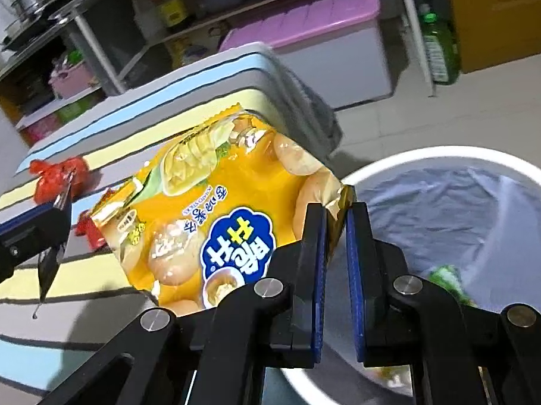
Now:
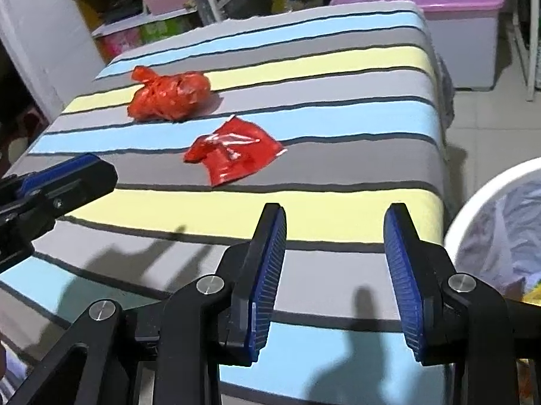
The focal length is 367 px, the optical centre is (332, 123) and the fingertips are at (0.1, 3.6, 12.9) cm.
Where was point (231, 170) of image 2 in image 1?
[104, 236]
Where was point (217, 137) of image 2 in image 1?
[93, 210]
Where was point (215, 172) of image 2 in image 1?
[93, 240]
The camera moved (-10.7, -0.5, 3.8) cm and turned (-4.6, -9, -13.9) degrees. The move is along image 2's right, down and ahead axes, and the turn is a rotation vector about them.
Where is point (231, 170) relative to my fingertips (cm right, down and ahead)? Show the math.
Same point in image 1: (104, 236)
Lens distortion: too large to triangulate
Estimated depth: about 29.3 cm
Right of the camera: about -8.3 cm
Down from the camera: about 3.9 cm
From the fingertips = (right, down, depth) - fingertips = (-8.3, 3.9, 29.3) - (0.1, 3.6, 12.9) = (-8.4, 0.3, 16.4) cm
Between the fingers? no
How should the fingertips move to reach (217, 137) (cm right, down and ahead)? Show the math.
Same point in image 1: (93, 210)
Lens distortion: too large to triangulate
Estimated depth: about 33.0 cm
Right of the camera: about -10.7 cm
Down from the camera: about 1.3 cm
From the fingertips = (right, down, depth) - fingertips = (-10.7, 1.3, 33.0) - (0.1, 3.6, 12.9) = (-10.8, -2.3, 20.1) cm
Between the fingers? no
